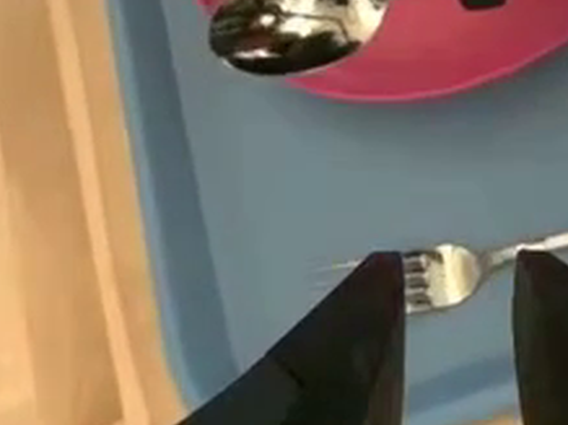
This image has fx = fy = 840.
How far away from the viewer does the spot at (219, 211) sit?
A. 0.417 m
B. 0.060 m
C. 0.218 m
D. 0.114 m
A.

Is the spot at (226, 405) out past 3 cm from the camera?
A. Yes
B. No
A.

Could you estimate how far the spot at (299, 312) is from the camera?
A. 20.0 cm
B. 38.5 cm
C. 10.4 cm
B.

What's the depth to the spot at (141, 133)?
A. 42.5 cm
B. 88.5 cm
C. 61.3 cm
A.

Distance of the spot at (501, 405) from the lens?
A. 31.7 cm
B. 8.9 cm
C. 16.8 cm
A.

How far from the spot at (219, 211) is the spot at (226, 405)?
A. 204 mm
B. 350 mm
B.

